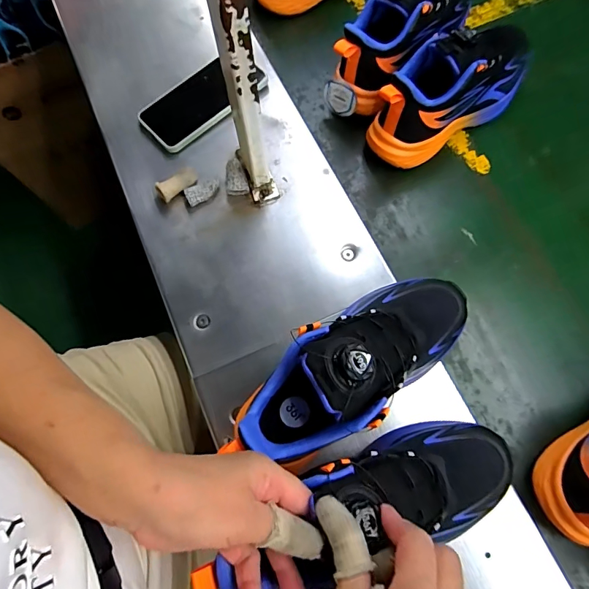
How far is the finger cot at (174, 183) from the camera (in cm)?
48.6
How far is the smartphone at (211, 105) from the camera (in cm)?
52.6
